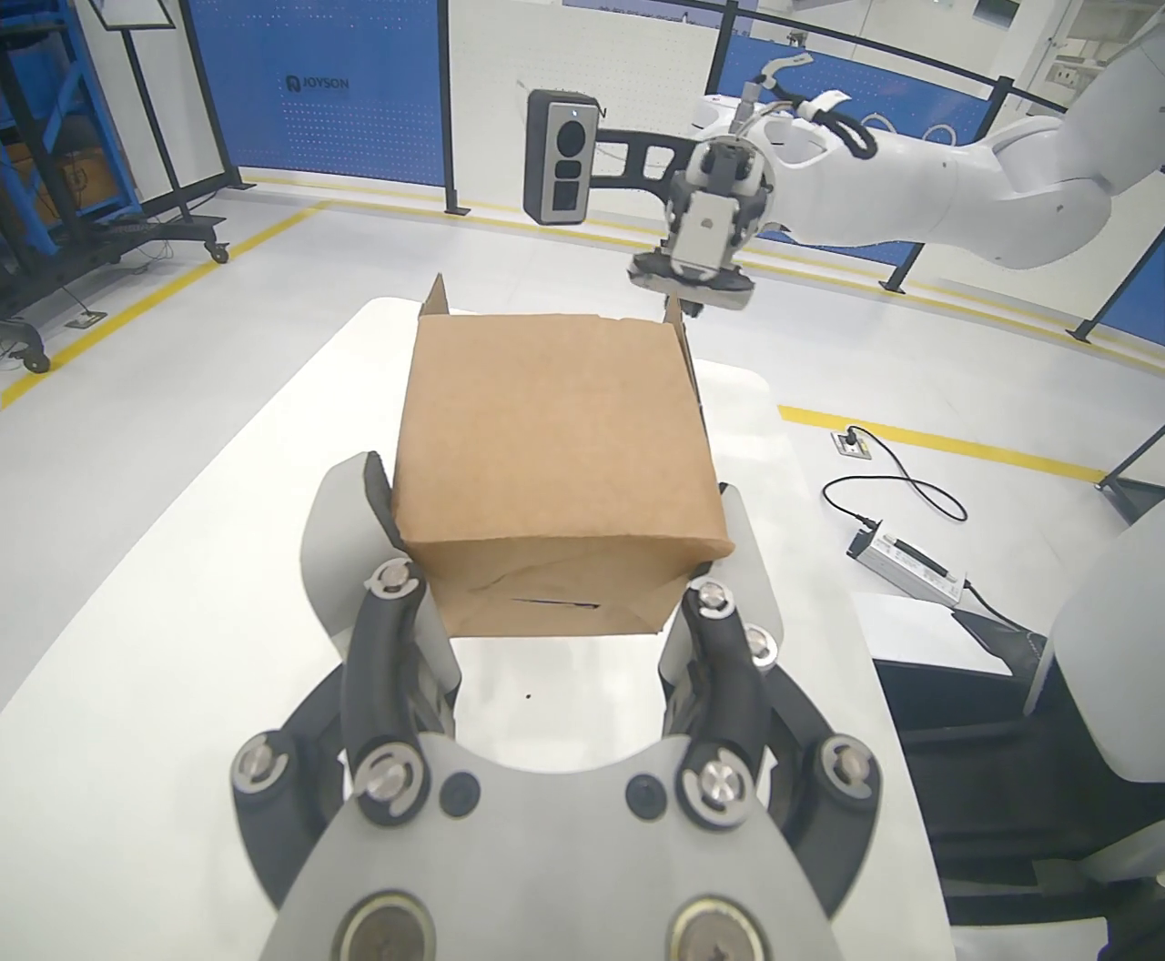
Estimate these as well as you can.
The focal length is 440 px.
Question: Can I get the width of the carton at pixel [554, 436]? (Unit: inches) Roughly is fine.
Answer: Somewhere near 3 in.

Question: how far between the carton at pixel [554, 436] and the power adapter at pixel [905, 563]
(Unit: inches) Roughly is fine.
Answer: Estimated: 54 in.

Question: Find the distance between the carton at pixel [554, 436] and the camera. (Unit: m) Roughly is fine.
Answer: Roughly 0.11 m.

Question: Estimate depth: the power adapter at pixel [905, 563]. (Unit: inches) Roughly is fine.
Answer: Looks like 44 in.

